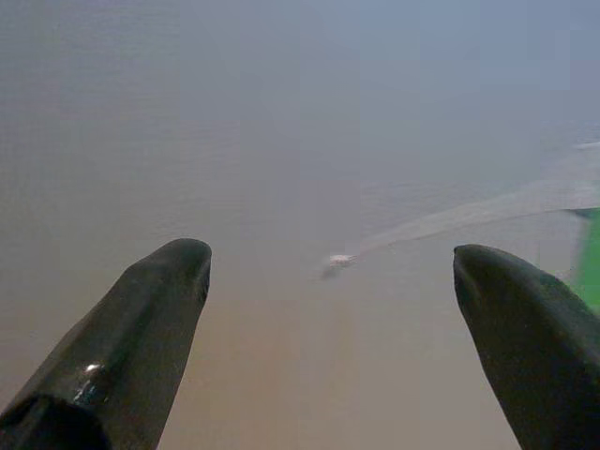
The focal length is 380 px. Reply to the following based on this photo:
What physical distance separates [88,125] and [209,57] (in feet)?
0.28

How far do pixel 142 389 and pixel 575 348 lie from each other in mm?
71

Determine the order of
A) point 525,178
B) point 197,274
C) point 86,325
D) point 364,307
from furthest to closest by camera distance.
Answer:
point 364,307, point 525,178, point 197,274, point 86,325

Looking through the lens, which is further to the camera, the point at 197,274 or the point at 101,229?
the point at 101,229

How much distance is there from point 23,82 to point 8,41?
20mm

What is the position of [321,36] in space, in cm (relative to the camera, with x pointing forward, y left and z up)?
(20.4, -0.9, 10.4)

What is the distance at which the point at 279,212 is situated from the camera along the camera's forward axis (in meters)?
0.26

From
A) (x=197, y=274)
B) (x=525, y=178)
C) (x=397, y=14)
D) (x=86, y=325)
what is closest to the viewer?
(x=86, y=325)

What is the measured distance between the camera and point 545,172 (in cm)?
24.6

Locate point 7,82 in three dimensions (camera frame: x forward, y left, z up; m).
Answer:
(0.213, 0.168, 0.083)

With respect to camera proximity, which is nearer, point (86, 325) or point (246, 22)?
point (86, 325)

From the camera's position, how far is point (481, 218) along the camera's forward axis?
26.2 cm

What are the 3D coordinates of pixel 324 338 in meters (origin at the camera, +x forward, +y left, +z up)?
(0.312, -0.017, -0.091)

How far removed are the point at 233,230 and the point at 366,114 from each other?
116mm

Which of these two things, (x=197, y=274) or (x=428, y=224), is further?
(x=428, y=224)

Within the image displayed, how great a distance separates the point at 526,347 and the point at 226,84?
0.20 metres

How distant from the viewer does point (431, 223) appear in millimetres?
263

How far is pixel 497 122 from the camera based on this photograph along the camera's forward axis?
0.23 meters

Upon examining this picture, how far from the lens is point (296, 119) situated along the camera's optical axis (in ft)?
0.74

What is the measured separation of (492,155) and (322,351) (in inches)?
7.81

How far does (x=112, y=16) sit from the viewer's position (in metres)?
0.20

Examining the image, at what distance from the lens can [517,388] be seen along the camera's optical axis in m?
0.07

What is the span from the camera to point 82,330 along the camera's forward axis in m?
0.06
